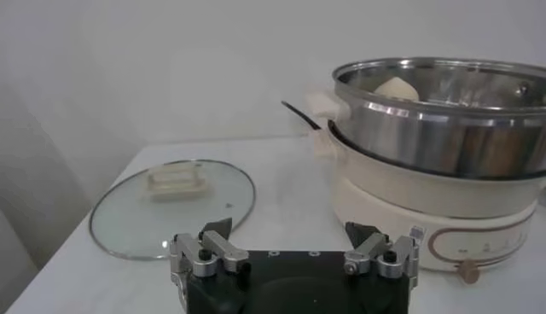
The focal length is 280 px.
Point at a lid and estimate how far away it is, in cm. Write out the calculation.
Location: (175, 205)
Edge pixels: (93, 241), (247, 174)
Size in pixels = √((247 - 93)² + (241 - 174)²) = 168 px
Physical size ≈ 27.6 cm
Depth = focal length · physical size / size in pixels = 280 · 27.6 / 168 = 46.0 cm
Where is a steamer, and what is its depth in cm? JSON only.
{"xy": [444, 111], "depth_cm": 26.4}
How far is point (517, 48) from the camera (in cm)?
64.8
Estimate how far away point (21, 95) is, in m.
0.636
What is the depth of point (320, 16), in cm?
59.9
